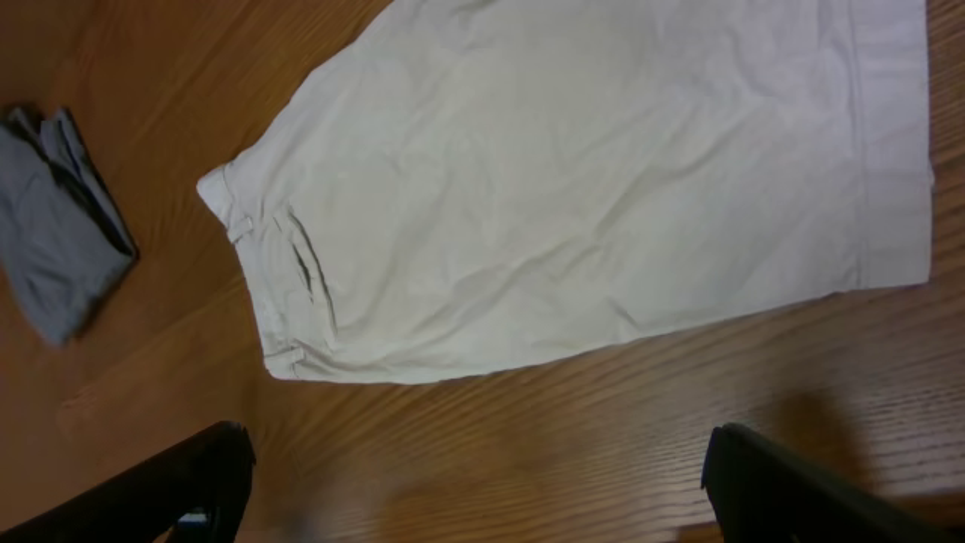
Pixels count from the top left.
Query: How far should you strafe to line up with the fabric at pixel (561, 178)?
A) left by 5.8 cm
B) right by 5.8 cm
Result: B)
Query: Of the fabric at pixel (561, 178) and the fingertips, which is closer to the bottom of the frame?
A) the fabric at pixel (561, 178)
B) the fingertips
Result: B)
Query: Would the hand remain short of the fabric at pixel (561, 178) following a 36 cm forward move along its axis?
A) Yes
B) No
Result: B)
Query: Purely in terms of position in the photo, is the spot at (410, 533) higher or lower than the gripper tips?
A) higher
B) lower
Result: B)
